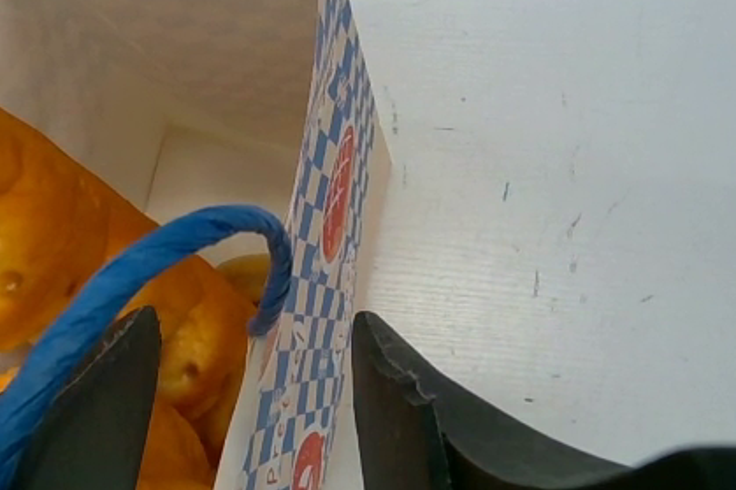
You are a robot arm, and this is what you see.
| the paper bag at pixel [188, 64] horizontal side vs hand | left |
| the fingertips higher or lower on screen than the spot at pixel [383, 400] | higher |
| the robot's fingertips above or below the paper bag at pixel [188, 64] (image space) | below |
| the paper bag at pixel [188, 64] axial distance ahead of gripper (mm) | 140 |
